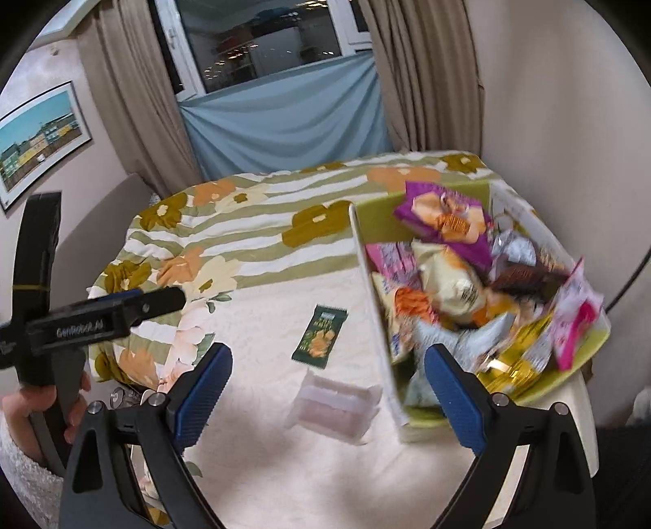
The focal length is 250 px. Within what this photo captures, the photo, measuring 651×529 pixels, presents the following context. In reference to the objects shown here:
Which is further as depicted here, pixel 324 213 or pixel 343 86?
pixel 343 86

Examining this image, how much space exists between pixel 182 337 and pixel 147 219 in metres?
0.98

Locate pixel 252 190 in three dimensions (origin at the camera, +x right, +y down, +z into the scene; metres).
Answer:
(-0.353, -0.422, 1.110)

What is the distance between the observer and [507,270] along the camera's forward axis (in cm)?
21.1

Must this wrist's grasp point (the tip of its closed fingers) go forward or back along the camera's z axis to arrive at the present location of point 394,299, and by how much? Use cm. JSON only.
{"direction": "forward", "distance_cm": 13.7}

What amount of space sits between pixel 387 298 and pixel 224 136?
5.054 feet

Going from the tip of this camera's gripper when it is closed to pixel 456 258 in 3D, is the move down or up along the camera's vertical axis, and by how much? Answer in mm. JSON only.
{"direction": "up", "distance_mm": 59}

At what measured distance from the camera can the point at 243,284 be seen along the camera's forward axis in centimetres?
75.6

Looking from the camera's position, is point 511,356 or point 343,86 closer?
point 511,356

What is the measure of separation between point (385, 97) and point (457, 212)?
1155mm

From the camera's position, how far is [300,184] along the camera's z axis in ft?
3.51

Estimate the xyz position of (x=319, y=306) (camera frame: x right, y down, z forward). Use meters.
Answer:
(-0.012, 0.043, 0.394)

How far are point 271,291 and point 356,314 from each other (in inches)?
6.68

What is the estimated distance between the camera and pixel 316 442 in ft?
0.84

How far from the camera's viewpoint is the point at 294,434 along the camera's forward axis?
0.874ft

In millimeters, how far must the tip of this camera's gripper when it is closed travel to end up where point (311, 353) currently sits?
221

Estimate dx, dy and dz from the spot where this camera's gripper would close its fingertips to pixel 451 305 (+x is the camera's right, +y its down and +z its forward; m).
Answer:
(0.118, -0.011, 0.087)

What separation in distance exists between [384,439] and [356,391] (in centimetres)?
6.9

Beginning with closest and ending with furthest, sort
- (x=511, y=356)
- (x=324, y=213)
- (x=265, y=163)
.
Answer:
(x=511, y=356) < (x=324, y=213) < (x=265, y=163)

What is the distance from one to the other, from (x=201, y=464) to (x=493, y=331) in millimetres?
397

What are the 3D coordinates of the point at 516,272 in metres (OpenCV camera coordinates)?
(0.195, -0.007, 0.202)

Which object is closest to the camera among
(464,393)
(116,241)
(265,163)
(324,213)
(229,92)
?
(464,393)

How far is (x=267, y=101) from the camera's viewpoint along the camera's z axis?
3.805 feet

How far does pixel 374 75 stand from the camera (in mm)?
1041

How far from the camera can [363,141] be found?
1.35 meters

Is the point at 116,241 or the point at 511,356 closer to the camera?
the point at 511,356

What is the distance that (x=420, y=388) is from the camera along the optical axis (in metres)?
0.21
